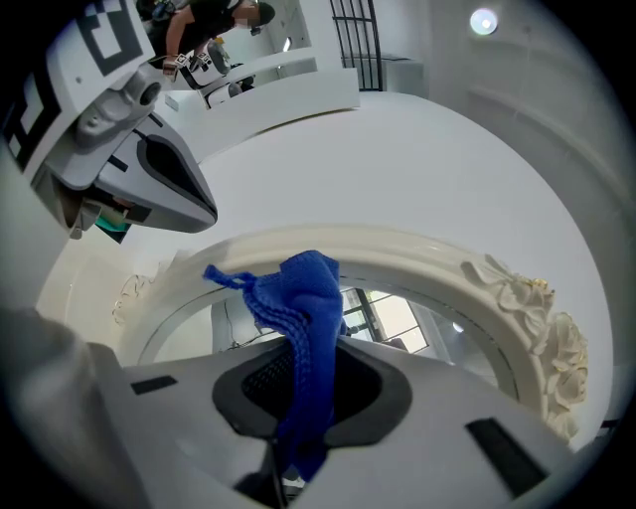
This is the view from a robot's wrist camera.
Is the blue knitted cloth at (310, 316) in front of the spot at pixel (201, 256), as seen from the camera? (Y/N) Y
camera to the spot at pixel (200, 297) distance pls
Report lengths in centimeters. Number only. 14.6
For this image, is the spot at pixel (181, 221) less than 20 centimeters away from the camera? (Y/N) Y
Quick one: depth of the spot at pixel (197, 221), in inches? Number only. 3.9
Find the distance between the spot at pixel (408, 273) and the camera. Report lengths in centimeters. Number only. 11.0
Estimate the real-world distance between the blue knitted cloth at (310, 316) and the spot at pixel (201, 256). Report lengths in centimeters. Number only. 15.7
